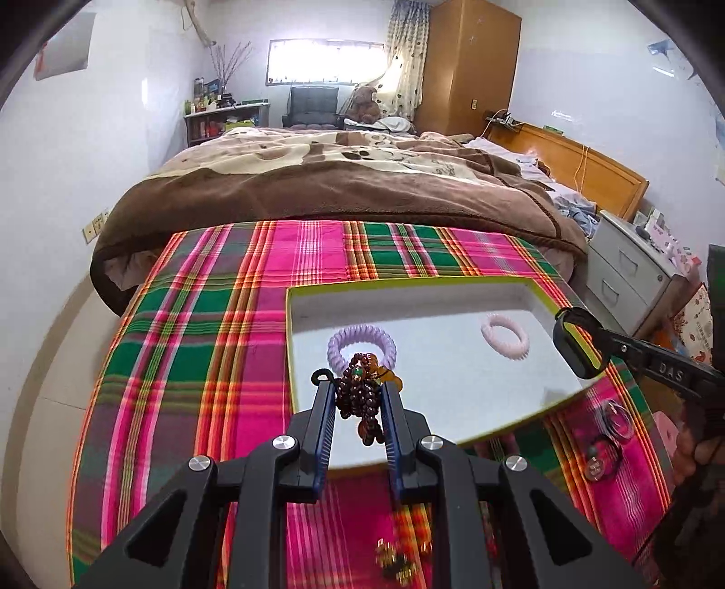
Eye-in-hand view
Input: Which is more close to camera, the spot at pixel [545, 456] or the spot at pixel [259, 236]? Return JSON.
Output: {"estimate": "spot at pixel [545, 456]"}
Input: Which is more close to camera, the spot at pixel [543, 163] or the spot at pixel [382, 157]? Return JSON.
Output: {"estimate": "spot at pixel [382, 157]"}
Input: Camera-to-spot at pixel [264, 410] range? Answer in centimeters. Return JSON.
Output: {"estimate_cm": 18.1}
Input: Which object, the spot at pixel [292, 143] or the spot at pixel [392, 131], has more distance to the camera? Return JSON.
Output: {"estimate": "spot at pixel [392, 131]"}
Input: How far apart, point to point, are the spot at pixel [259, 236] and the spot at pixel [392, 131]? Answer in centimeters. Return JSON.
Output: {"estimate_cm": 239.4}
Input: Determine the distance from the spot at pixel [292, 143] to the spot at pixel [545, 456]. Answer in centimeters. Return JSON.
Output: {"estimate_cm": 129.7}
Input: Straight-line distance, the spot at pixel [543, 163] to the spot at pixel [382, 157]? Answer in centimeters. Return JSON.
Output: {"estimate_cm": 123.9}
